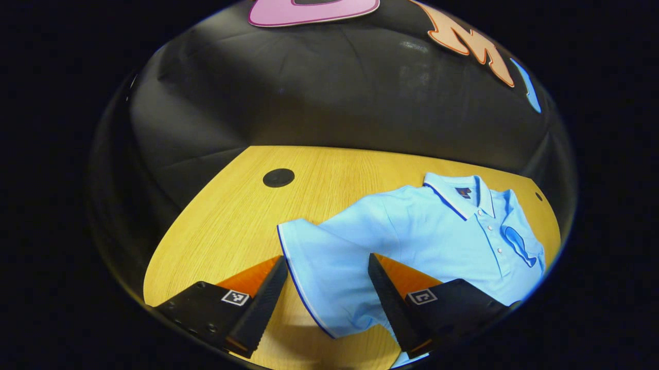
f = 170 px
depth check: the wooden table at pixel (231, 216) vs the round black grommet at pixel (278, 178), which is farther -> The round black grommet.
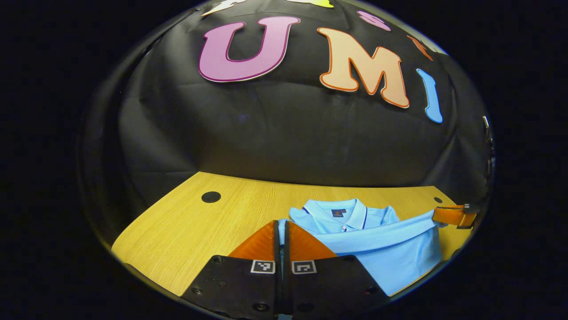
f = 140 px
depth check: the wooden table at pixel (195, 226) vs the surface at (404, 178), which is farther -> The surface at (404, 178).
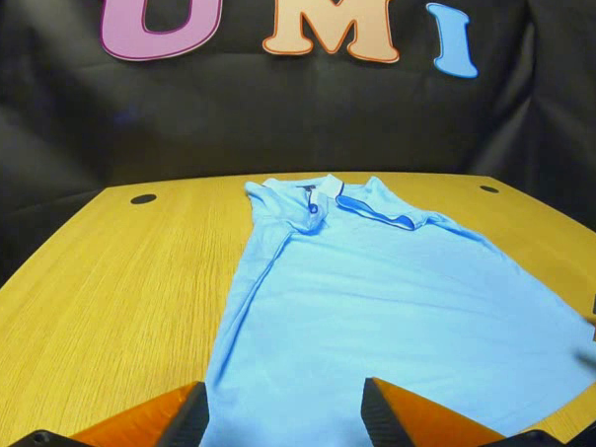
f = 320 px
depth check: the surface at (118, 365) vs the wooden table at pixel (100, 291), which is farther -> The wooden table at pixel (100, 291).
